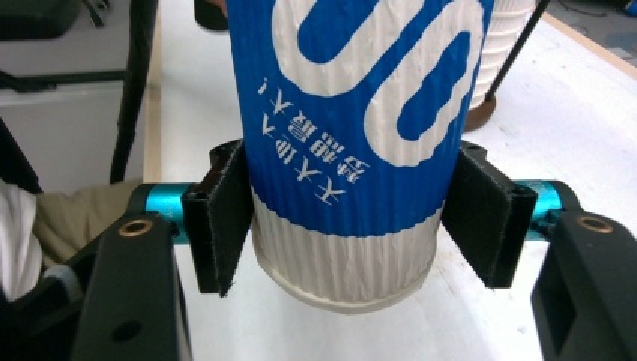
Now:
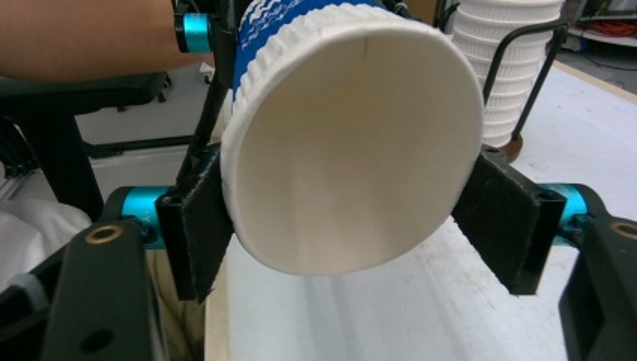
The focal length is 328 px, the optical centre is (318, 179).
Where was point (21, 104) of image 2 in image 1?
out of view
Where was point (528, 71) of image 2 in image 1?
[513, 25]
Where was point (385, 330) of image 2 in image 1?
[340, 322]
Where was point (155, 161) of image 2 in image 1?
[97, 98]
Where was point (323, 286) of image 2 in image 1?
hidden
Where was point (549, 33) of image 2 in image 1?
out of view
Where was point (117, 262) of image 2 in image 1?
on the gripper
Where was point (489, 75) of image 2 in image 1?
hidden
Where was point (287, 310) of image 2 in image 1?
[233, 303]
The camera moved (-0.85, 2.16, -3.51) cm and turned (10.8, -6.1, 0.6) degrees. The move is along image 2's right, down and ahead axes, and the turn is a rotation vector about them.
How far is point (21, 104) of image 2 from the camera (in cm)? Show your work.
In image 1: out of view, so can't triangulate
Depth by eye ≈ 35.1 cm
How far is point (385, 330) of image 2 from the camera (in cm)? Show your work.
In image 1: (340, 322)
Lens distortion: small
Without the rotation = (340, 322) rotated by (-10.8, 6.1, -0.6) degrees = (382, 406)
Shift in y = 406 − 330 = 76 px
Pixels from centre = 406 − 179 = 227 px
Depth = (focal length × move down − pixels from centre × move ahead) / shift = (328 × 2.16 − 227 × (-3.51)) / 76 = (708.48 − (-796.77)) / 76 = 1505.25 / 76 = 19.8 cm
